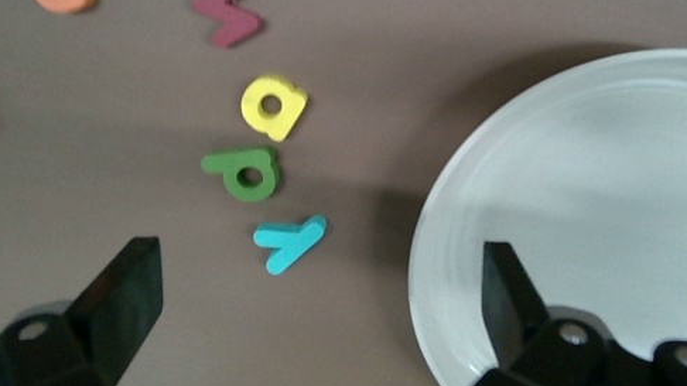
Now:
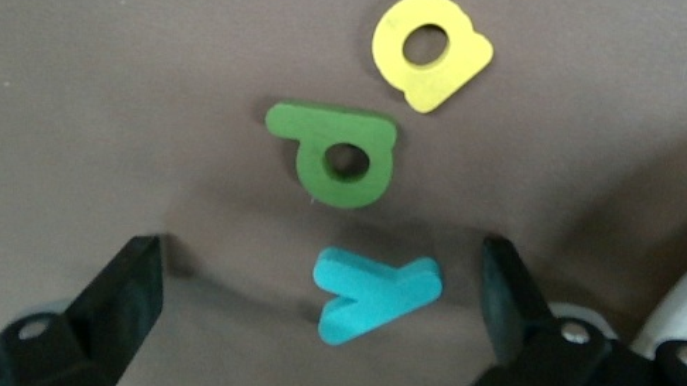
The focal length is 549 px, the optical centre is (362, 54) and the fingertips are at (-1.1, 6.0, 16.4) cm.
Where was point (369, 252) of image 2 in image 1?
[281, 220]
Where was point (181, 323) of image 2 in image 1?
[185, 282]
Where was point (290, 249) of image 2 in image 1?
[237, 229]
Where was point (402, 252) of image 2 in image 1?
[298, 215]
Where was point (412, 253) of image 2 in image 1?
[304, 214]
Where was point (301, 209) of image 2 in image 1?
[237, 207]
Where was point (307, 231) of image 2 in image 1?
[243, 217]
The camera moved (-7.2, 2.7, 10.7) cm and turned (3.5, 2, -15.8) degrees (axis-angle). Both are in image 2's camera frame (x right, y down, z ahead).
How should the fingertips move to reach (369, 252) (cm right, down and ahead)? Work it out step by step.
In image 1: (281, 220)
Lens distortion: small
Without the rotation = (281, 220) rotated by (-3.5, -2, 15.8) degrees = (212, 226)
Disparity in x = 212 - 369 = -157 px
Pixels from centre = 212 - 362 = -150 px
Depth = (focal length · move right - pixels from centre · move ahead) / disparity = (549 · (-7.2) - (-150) · 10.7) / (-157) = (-3952.8 - (-1605)) / (-157) = -2347.8 / (-157) = 15.0 cm
Right of the camera = (x - centre x) · depth / focal length = (369 - 362) · 15.0 / 549 = 0.2 cm
Down from the camera = (y - centre y) · depth / focal length = (252 - 54) · 15.0 / 549 = 5.4 cm
From the fingertips = (right, down, depth) - fingertips = (0.2, 5.4, 15.0) - (-1.1, 6.0, 16.4) = (1.3, -0.6, -1.4) cm
Would closing now pinch that exact spot? yes
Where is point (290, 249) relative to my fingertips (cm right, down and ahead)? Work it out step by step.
In image 1: (237, 229)
Lens distortion: small
Without the rotation = (237, 229) rotated by (-3.5, -2, 15.8) degrees = (165, 223)
Disparity in x = 165 - 290 = -125 px
Pixels from centre = 165 - 362 = -197 px
Depth = (focal length · move right - pixels from centre · move ahead) / disparity = (549 · (-7.2) - (-197) · 10.7) / (-125) = (-3952.8 - (-2107.9)) / (-125) = -1844.9 / (-125) = 14.8 cm
Right of the camera = (x - centre x) · depth / focal length = (290 - 362) · 14.8 / 549 = -1.9 cm
Down from the camera = (y - centre y) · depth / focal length = (249 - 54) · 14.8 / 549 = 5.3 cm
From the fingertips = (right, down, depth) - fingertips = (-1.9, 5.3, 14.8) - (-1.1, 6.0, 16.4) = (-0.8, -0.7, -1.6) cm
Would closing now pinch that exact spot? yes
